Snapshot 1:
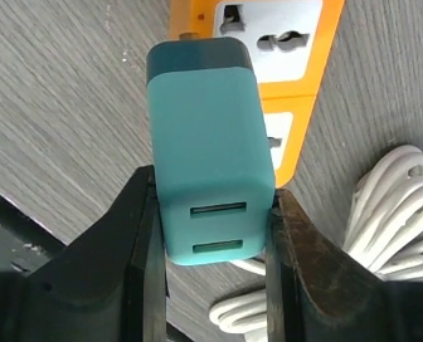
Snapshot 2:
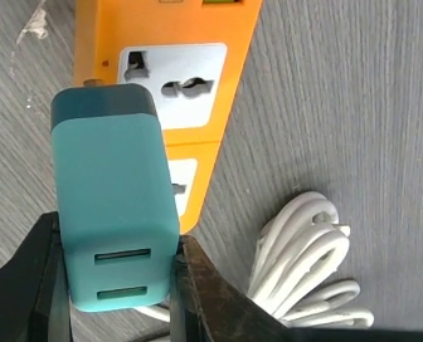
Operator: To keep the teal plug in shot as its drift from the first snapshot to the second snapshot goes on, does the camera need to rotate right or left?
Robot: Left.
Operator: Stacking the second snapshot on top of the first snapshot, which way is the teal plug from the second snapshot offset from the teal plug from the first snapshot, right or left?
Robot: Left.
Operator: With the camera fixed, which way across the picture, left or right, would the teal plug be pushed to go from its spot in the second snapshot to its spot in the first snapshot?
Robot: Right.
